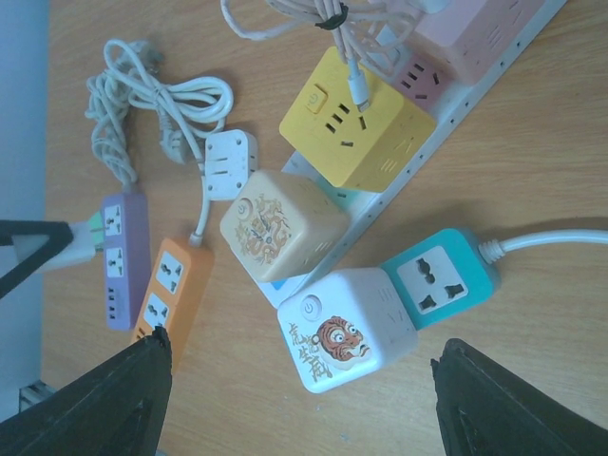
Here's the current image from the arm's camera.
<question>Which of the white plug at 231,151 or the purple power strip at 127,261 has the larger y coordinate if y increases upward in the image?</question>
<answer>the white plug</answer>
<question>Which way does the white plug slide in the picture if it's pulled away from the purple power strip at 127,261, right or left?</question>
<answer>right</answer>
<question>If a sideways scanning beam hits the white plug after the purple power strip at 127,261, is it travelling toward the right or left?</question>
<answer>right</answer>
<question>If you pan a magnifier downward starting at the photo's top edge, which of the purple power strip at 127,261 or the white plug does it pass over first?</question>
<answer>the white plug</answer>
